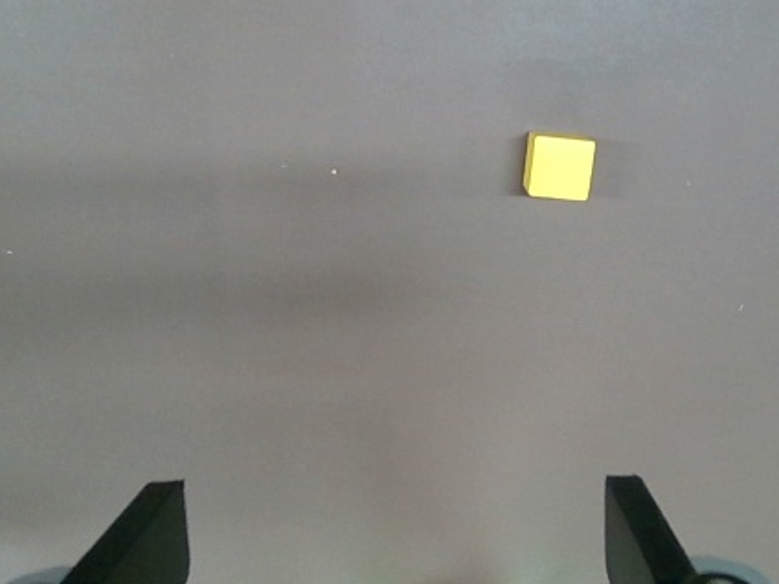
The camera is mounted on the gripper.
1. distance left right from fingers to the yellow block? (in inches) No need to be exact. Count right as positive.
+4
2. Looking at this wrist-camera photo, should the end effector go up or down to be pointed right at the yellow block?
up
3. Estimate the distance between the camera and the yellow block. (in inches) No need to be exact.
23
